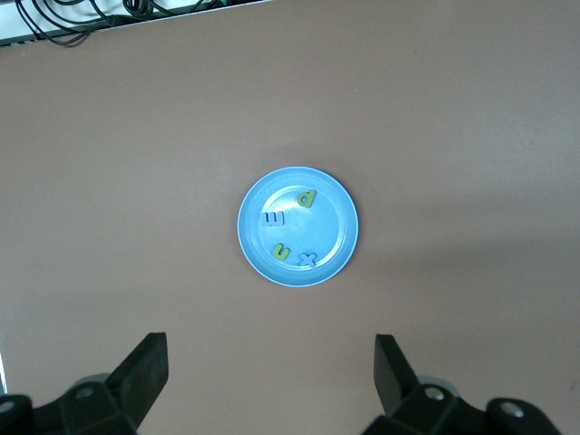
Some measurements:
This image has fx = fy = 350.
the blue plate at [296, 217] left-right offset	right: 1.6 cm
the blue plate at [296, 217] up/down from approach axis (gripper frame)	up: 3.0 cm
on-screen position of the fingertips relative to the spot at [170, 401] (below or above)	above
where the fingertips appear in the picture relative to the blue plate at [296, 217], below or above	below
